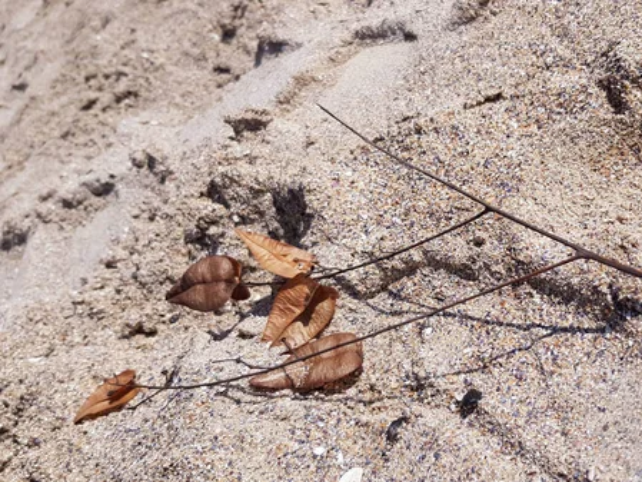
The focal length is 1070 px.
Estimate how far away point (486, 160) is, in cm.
46.2
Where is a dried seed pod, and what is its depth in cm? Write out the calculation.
Position in the image: (315, 365)
Edge pixels: (250, 385), (362, 346)
Size in pixels = sqrt((362 - 250)**2 + (385 - 346)**2) = 119 px
Physical size ~ 4.8 cm
Depth = focal length * physical size / size in pixels = 1070 * 4.8 / 119 = 43.2 cm
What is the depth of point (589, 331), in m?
0.408
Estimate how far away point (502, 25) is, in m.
0.517
